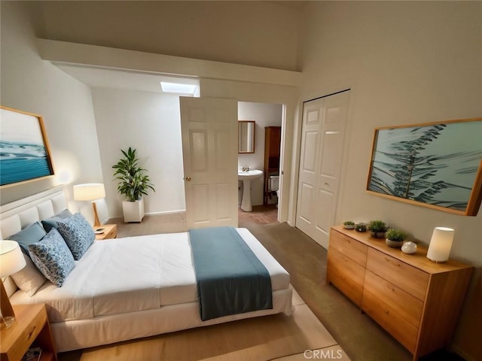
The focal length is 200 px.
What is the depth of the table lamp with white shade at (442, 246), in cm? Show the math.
Edges: (445, 227), (436, 262)
True size ≈ 24.6 cm
Size in pixels = sqrt((445 - 436)^2 + (262 - 227)^2) = 36 px
Distance from the camera = focal length * true size / size in pixels = 200 * 24.6 / 36 = 136.7 cm
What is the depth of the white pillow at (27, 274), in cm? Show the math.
Edges: (23, 252), (31, 296)
True size ≈ 30.2 cm
Size in pixels = sqrt((31 - 23)^2 + (296 - 252)^2) = 45 px
Distance from the camera = focal length * true size / size in pixels = 200 * 30.2 / 45 = 134.2 cm
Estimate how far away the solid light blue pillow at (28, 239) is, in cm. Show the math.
Edges: (40, 223), (21, 247)
True size ≈ 23.5 cm
Size in pixels = sqrt((40 - 21)^2 + (247 - 223)^2) = 31 px
Distance from the camera = focal length * true size / size in pixels = 200 * 23.5 / 31 = 151.6 cm
